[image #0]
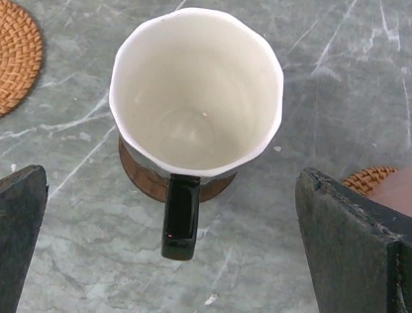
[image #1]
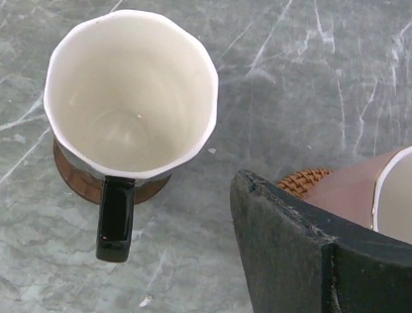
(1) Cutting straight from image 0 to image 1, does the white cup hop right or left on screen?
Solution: Left.
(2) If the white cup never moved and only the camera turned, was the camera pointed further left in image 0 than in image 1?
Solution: Yes.
